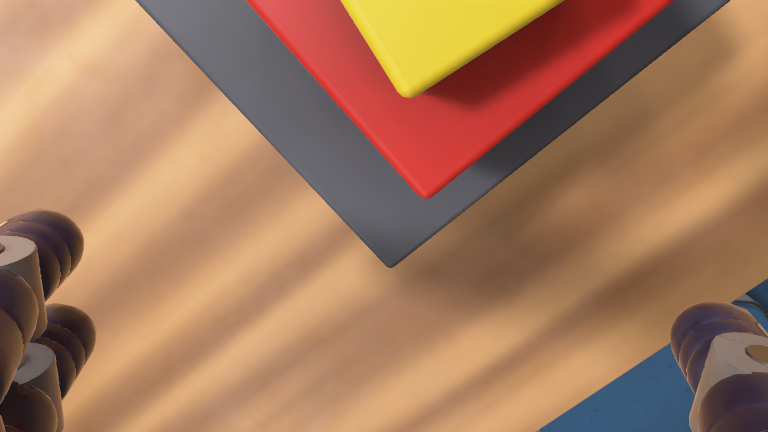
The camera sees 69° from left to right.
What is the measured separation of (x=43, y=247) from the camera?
0.11 meters

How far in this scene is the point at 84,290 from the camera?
0.26 meters

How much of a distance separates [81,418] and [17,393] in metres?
0.22

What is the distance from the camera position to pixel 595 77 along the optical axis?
0.495 feet

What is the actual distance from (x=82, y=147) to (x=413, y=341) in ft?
0.56

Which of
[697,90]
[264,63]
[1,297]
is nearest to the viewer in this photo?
[1,297]

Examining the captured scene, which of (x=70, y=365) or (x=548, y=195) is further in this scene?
(x=548, y=195)

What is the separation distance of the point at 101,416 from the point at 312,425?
0.11 m

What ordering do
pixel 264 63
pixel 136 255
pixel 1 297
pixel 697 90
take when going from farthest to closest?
pixel 136 255 → pixel 697 90 → pixel 264 63 → pixel 1 297

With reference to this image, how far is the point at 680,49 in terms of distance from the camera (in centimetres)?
22.3

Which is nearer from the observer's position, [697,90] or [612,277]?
[697,90]

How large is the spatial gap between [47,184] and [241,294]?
3.79 inches

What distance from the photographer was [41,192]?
0.797 feet

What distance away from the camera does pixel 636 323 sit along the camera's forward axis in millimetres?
263

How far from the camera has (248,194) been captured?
243 millimetres

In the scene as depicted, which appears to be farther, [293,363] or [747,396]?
[293,363]

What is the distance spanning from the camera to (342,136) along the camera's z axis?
15.6cm

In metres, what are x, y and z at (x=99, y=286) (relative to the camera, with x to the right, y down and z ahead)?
(-0.132, 0.033, 0.257)

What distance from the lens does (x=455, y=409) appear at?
0.28m

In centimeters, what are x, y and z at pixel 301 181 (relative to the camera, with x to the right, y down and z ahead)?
(-3.6, -1.5, 24.1)

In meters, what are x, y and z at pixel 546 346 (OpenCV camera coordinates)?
(0.078, 0.063, 0.267)

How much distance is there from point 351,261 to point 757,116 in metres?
0.18

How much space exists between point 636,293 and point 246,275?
0.18m
